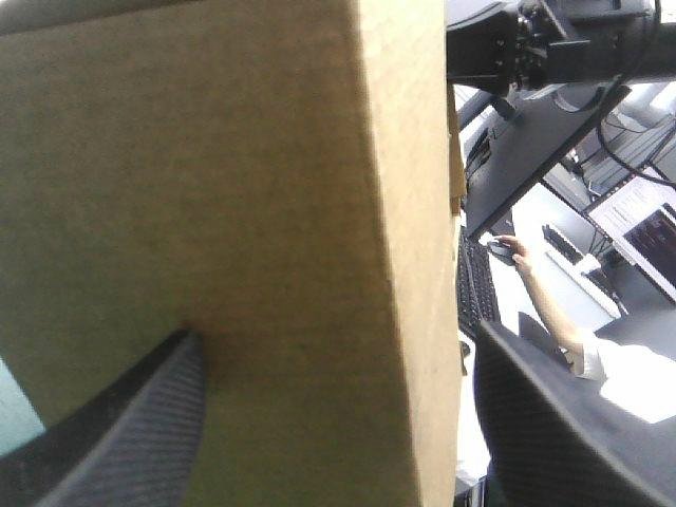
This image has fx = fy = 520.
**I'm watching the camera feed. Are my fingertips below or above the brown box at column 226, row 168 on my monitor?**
Below

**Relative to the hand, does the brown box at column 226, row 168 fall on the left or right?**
Left

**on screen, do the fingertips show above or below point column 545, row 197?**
Below

